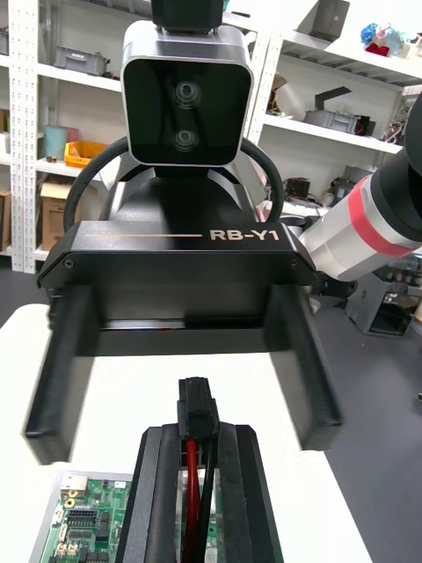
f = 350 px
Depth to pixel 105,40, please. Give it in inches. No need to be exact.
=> approx. 94 inches
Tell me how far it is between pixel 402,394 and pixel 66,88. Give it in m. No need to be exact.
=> approx. 3.14 metres
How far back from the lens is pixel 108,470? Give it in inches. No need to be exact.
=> approx. 22 inches
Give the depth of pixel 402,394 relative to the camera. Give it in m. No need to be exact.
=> approx. 2.19 metres
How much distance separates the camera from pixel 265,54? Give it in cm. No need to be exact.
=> approx. 229 centimetres
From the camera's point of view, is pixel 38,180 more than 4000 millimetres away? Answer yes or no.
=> no
